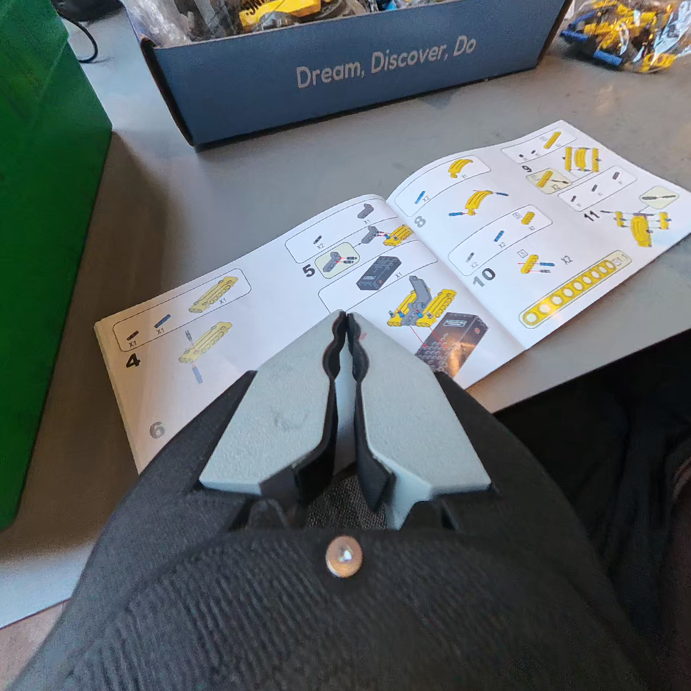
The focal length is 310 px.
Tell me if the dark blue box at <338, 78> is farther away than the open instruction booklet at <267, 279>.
yes
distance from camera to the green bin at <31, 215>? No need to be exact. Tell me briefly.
Roughly 6 inches.
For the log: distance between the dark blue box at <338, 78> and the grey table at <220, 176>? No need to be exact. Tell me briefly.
approx 4 inches
